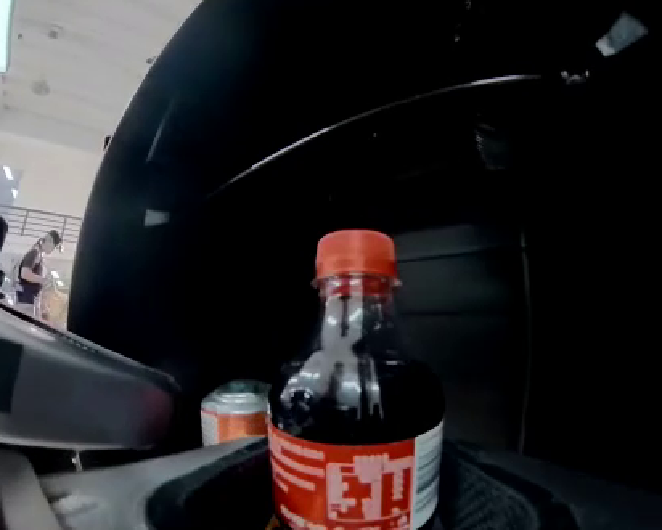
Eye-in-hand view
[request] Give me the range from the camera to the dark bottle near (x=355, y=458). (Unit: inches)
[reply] The depth is 1.8 inches.
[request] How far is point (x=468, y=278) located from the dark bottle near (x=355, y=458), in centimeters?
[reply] Best guess: 28.0 centimeters.
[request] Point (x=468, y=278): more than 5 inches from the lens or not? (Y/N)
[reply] Y
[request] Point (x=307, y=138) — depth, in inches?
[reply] Close to 5.4 inches.
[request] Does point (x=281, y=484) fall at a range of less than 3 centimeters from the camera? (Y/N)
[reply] N
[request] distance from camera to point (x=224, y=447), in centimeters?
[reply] Roughly 6.2 centimeters.
